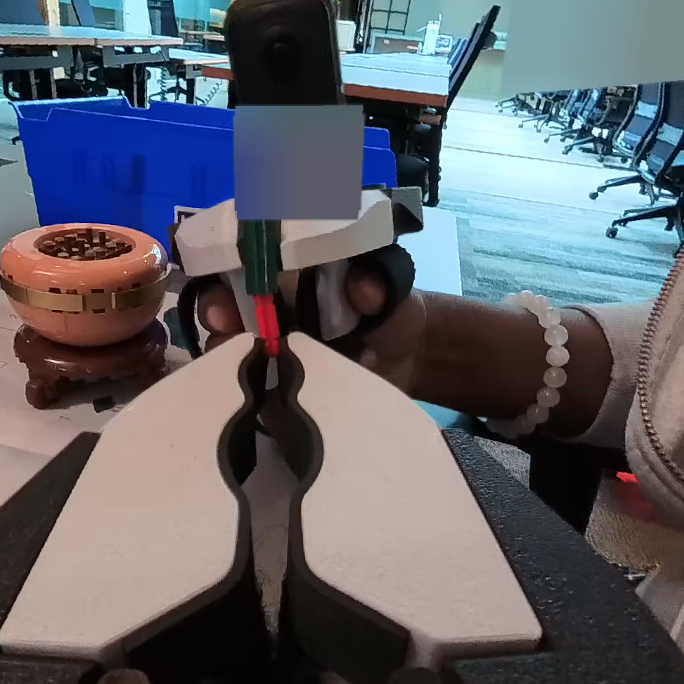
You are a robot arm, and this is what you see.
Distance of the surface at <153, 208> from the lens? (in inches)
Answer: 16.7 inches
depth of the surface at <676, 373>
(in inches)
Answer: 8.5 inches
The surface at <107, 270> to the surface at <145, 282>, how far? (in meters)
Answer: 0.020 meters
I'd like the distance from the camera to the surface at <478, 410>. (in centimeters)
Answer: 29.0 centimeters
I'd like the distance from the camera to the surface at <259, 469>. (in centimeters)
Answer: 25.2 centimeters
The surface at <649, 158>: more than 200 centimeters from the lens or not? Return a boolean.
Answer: true
